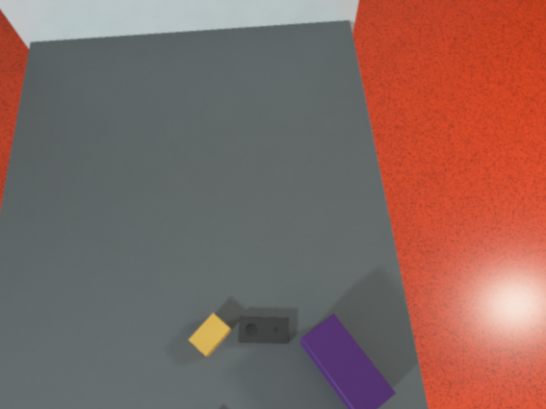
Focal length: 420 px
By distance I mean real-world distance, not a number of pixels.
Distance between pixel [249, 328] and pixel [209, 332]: 56 mm
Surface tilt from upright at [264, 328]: 90 degrees
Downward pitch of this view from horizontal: 64 degrees
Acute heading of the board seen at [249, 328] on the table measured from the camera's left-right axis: 2 degrees
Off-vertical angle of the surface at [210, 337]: 90 degrees
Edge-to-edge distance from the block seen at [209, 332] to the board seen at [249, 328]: 11 mm
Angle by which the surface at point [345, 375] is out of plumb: 90 degrees
